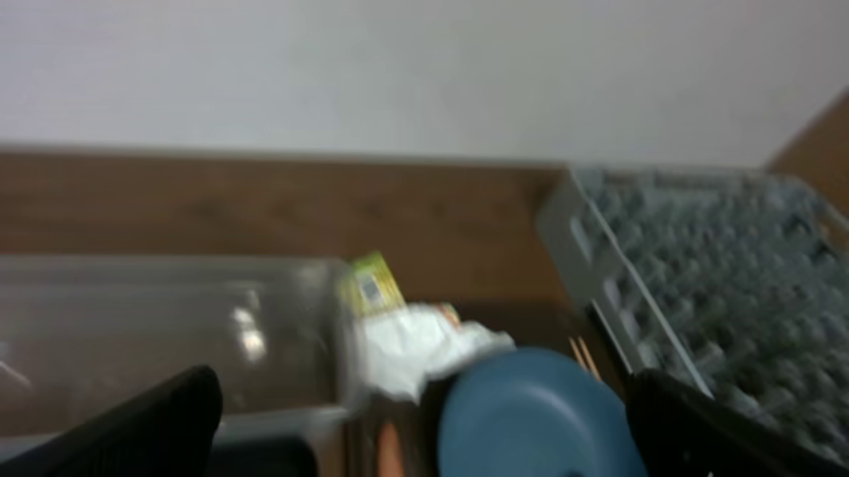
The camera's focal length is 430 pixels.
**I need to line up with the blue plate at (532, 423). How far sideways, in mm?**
Close to 104 millimetres to the right.

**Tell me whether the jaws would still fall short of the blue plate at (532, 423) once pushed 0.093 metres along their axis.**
Yes.

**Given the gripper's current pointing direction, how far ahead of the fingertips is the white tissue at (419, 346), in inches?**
10.0 inches in the pointing direction.

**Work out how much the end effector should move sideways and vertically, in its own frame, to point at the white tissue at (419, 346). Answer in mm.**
The gripper should go 8 millimetres to the left and 202 millimetres down.

